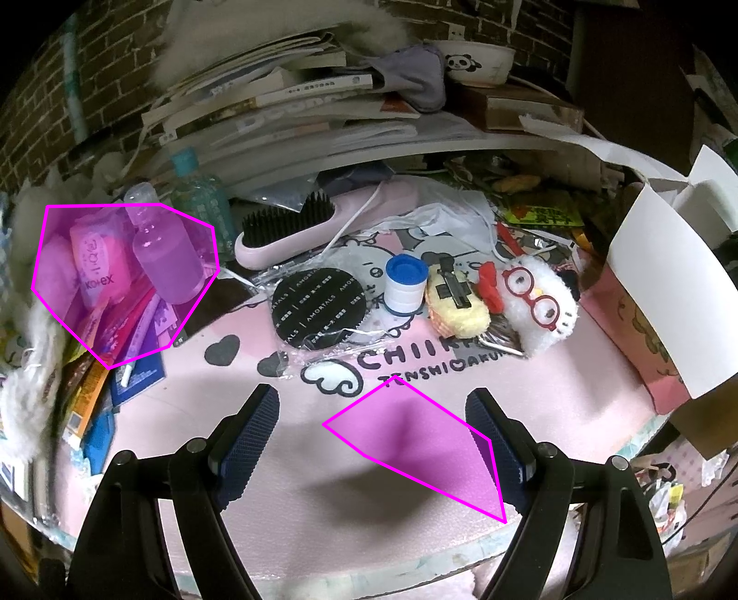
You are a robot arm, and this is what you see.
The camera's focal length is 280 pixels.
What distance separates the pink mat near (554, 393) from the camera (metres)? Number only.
0.163

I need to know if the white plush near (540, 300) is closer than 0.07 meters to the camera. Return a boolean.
false

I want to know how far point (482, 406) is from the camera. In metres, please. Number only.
0.094

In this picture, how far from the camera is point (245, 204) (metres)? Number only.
0.225

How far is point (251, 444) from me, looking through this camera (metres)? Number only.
0.084

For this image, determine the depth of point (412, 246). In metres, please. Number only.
0.258

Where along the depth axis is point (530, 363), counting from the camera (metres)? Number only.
0.178

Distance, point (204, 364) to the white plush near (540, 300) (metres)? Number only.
0.232

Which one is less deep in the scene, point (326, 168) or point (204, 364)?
point (204, 364)

